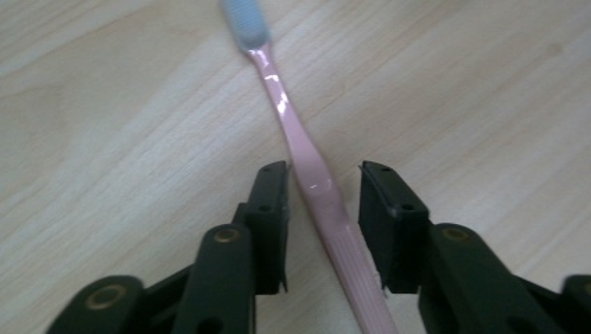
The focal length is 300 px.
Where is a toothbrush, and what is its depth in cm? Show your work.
Pixel: (342, 238)
Endpoints: (296, 172), (324, 160)
Span in pixels = sqrt((324 - 296)^2 + (172 - 160)^2) = 30 px
Physical span ≈ 1.2 cm
Depth = focal length * physical span / span in pixels = 300 * 1.2 / 30 = 12.0 cm
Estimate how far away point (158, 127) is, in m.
0.11
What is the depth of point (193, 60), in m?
0.11
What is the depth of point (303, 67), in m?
0.12
